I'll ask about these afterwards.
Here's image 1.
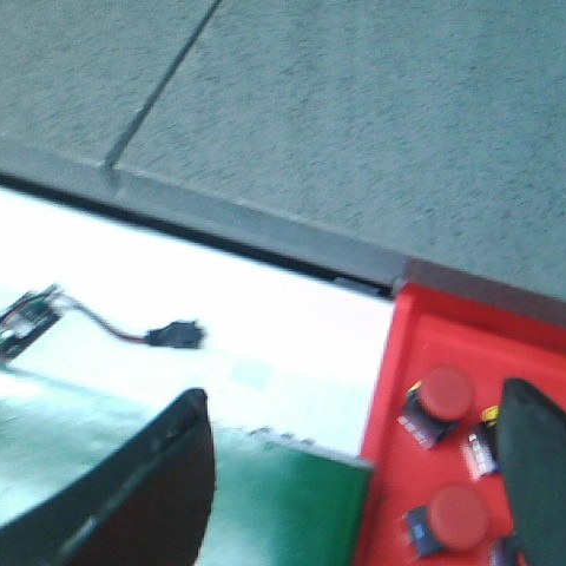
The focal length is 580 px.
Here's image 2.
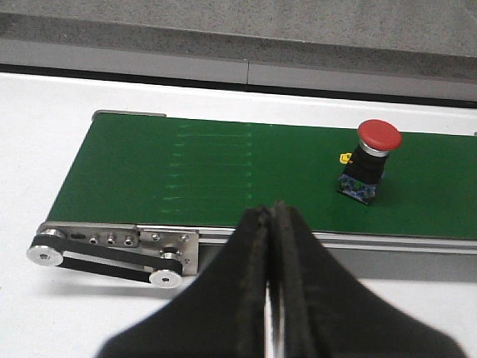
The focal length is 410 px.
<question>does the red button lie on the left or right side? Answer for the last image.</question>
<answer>right</answer>
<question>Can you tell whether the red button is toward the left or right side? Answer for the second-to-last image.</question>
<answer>right</answer>
